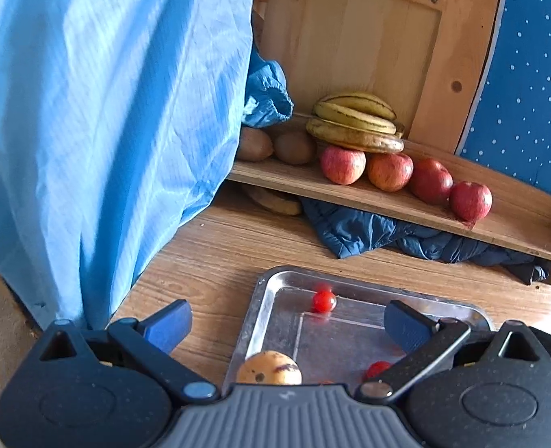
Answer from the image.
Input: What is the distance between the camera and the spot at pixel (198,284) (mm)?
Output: That's 316 mm.
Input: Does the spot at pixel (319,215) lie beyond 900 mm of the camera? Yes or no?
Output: no
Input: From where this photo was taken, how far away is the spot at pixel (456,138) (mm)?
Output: The spot at pixel (456,138) sits about 415 mm away.
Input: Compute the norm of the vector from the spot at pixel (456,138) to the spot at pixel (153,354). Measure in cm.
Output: approx 51.1 cm
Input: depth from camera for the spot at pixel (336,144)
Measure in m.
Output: Maybe 0.394 m.
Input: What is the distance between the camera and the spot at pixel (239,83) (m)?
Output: The spot at pixel (239,83) sits about 0.364 m away.
